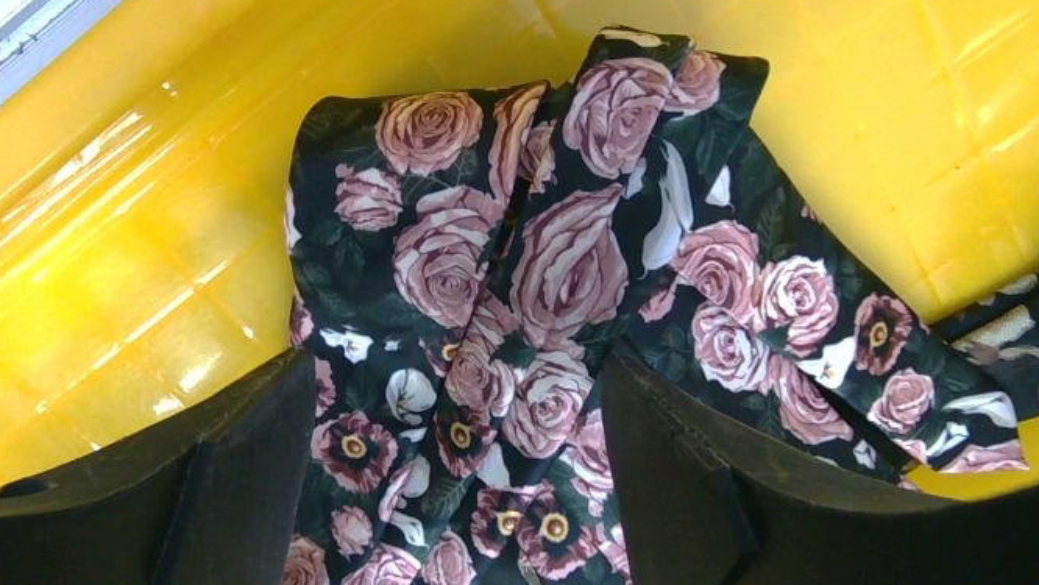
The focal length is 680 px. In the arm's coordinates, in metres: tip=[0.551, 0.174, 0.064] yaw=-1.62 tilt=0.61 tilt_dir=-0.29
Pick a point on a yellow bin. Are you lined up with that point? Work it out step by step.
Yellow bin: at (52, 297)
Going straight down, the gripper lands at: (455, 361)
Offset right in the picture ~ -0.097 m
Offset up in the picture ~ 0.009 m
Picture right, in the arm's axes = (cos(yaw), sin(yaw)) = (cos(-1.62), sin(-1.62)) = (-0.049, -0.999)
Picture up, in the arm's axes = (-sin(yaw), cos(yaw)) = (0.999, -0.049)
Move = offset right * picture right + offset up * picture up = -0.097 * (-0.049, -0.999) + 0.009 * (0.999, -0.049) = (0.014, 0.096) m
New position = tip + move = (0.551, 0.174) + (0.014, 0.096) = (0.565, 0.270) m
Length of the move = sqrt(0.014**2 + 0.096**2) = 0.097 m
Lined up (within 0.02 m)? 0.097 >= 0.02, so no
